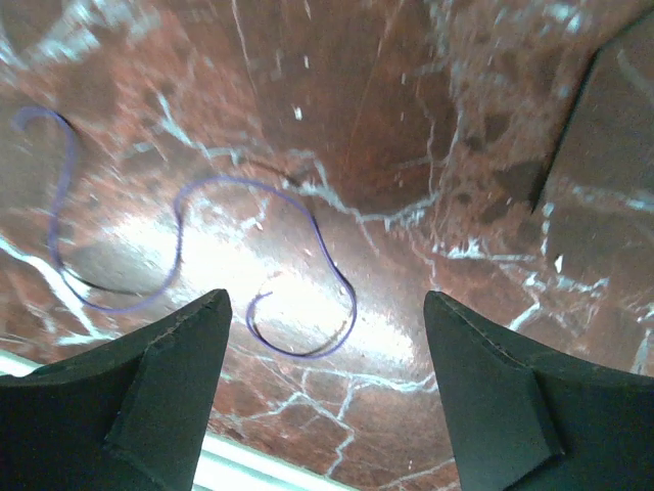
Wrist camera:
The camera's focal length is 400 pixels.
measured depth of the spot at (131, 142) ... 21.1 cm.
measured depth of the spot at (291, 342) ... 23.9 cm.
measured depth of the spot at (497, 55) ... 19.1 cm.
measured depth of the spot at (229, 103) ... 20.3 cm.
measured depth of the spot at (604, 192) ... 20.7 cm.
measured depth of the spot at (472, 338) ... 9.8 cm.
